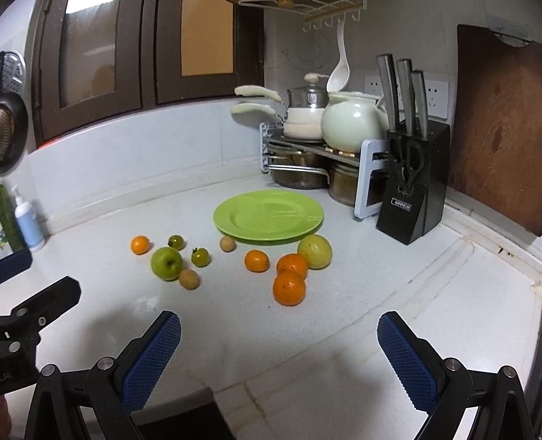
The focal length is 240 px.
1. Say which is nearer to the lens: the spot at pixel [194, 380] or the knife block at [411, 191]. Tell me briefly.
Going with the spot at pixel [194, 380].
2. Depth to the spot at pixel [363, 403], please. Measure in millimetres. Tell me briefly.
Close to 163 millimeters.
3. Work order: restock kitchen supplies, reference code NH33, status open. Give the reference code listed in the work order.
The reference code is NH33.
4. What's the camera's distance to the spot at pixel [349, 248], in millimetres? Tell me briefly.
395 millimeters from the camera.
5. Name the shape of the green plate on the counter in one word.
Round
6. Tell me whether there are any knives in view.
Yes, in a black holder.
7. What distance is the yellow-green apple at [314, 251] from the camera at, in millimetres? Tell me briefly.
Roughly 327 millimeters from the viewpoint.
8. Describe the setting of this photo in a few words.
A kitchen countertop
